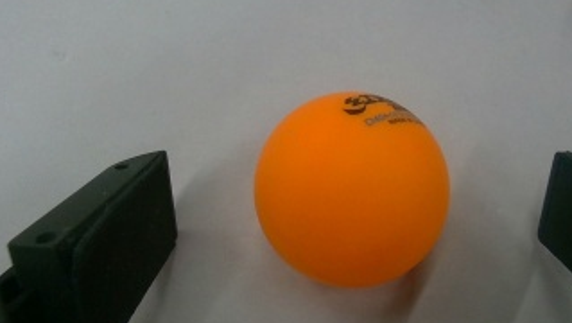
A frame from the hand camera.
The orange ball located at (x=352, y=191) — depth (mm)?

I'd estimate 65 mm.

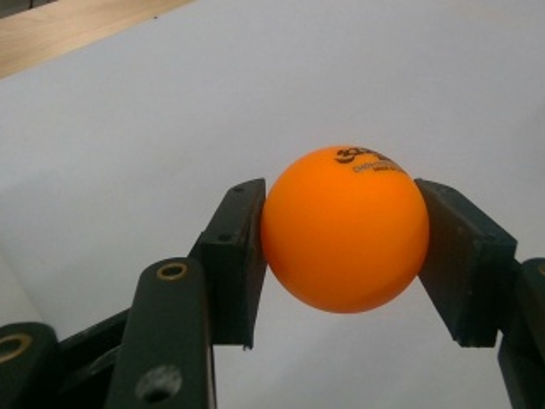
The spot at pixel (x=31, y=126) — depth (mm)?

I'd estimate 271 mm.

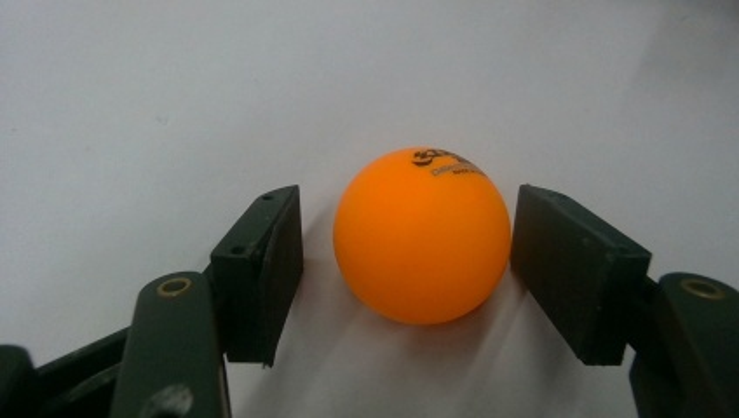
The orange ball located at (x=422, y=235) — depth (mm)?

I'd estimate 71 mm.

